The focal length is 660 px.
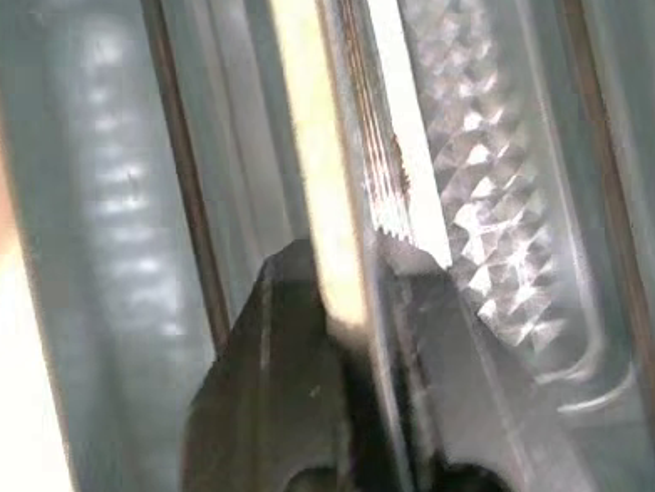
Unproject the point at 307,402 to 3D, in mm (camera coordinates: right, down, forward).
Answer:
(-2, 14, 59)

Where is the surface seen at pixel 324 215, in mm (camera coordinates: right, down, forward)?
(0, -3, 64)

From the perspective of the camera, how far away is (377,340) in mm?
66

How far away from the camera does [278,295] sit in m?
0.069

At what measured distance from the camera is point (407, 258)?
7.5 centimetres

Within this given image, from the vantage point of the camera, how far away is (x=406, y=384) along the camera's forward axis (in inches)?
2.76

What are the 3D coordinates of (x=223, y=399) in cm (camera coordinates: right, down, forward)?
(-1.0, 1.4, 6.1)

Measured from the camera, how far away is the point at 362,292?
0.065 m

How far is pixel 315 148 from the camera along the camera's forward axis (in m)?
0.064

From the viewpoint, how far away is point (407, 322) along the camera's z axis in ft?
0.224

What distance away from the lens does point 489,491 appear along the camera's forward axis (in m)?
0.059

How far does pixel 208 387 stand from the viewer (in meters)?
0.067
